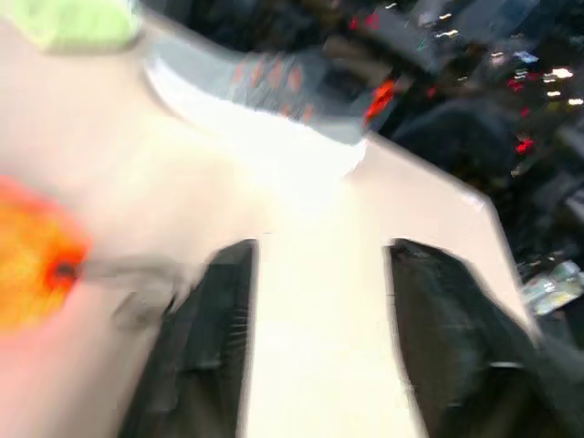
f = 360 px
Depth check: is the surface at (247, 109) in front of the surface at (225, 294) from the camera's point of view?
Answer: No
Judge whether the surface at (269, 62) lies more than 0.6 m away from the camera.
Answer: No
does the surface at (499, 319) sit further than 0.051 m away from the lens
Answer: Yes
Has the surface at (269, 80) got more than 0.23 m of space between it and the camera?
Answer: Yes
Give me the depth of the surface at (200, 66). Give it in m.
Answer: 0.393 m
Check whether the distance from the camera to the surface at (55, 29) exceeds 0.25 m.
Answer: Yes
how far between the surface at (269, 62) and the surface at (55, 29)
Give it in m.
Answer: 0.244 m
